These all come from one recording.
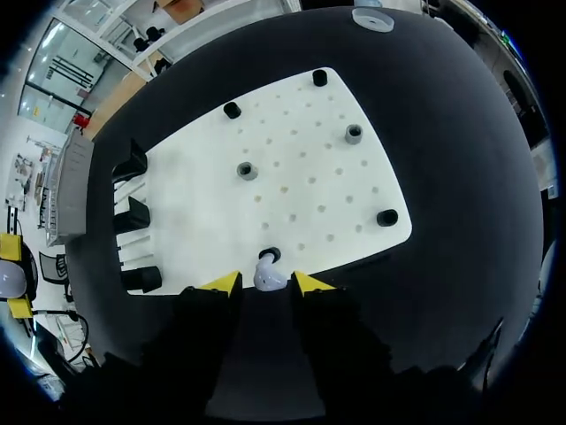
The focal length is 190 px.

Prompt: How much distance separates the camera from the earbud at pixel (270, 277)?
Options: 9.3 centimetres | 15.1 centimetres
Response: 9.3 centimetres

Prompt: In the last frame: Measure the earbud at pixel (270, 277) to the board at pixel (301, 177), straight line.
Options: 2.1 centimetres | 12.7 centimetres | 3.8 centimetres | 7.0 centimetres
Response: 7.0 centimetres

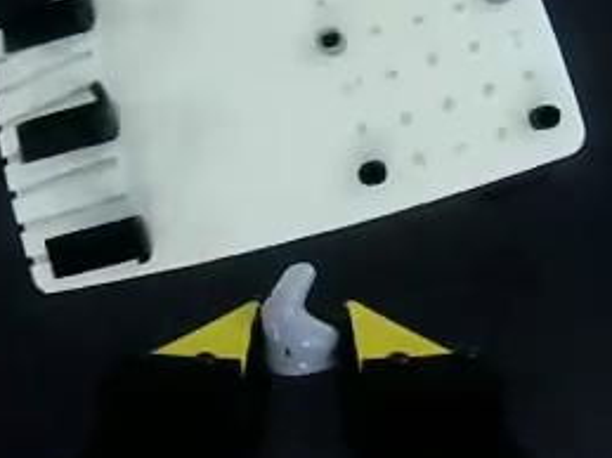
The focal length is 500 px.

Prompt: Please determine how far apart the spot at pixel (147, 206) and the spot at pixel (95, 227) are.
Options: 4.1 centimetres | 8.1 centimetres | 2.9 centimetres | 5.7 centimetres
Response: 2.9 centimetres

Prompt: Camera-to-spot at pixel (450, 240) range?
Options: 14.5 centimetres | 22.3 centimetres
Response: 22.3 centimetres

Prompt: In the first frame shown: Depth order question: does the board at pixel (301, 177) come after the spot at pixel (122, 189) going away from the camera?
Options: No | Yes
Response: No

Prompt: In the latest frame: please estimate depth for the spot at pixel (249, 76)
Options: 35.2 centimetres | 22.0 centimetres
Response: 22.0 centimetres

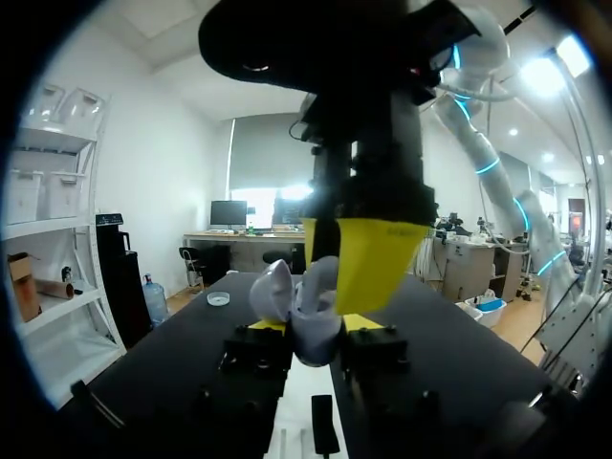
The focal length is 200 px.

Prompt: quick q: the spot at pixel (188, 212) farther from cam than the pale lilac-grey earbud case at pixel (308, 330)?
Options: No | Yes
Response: Yes

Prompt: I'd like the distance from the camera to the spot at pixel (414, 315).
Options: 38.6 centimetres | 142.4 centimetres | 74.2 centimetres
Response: 38.6 centimetres

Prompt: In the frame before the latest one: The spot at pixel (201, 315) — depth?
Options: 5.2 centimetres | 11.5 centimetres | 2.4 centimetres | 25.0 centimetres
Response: 25.0 centimetres

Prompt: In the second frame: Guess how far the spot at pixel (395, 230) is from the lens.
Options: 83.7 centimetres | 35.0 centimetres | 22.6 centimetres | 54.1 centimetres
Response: 22.6 centimetres

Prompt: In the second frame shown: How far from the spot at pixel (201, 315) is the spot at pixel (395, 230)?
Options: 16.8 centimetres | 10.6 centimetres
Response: 10.6 centimetres

